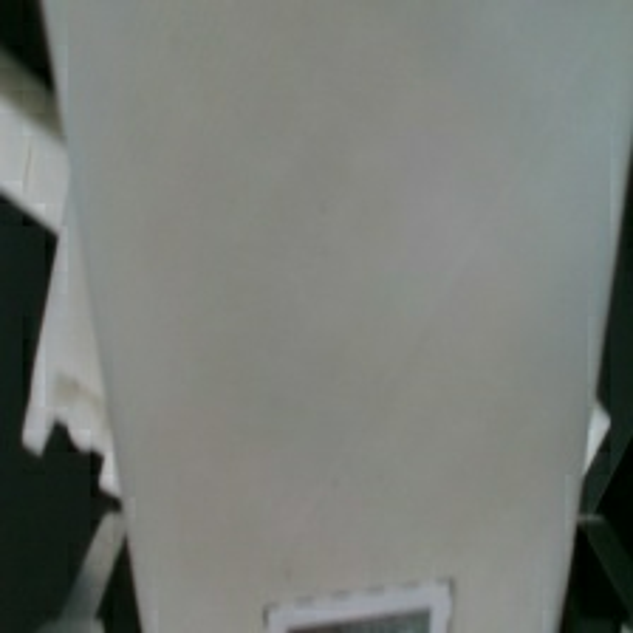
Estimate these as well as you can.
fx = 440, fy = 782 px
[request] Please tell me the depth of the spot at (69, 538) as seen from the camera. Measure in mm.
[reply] Around 253 millimeters.
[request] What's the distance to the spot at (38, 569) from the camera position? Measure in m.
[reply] Looks like 0.255 meters.
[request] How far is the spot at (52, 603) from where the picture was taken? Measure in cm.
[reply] 26.0 centimeters.
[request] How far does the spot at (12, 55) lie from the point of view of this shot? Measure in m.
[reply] About 0.198 meters.
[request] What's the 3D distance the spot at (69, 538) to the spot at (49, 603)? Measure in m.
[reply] That's roughly 0.029 meters.
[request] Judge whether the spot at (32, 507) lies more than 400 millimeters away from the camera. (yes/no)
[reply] no
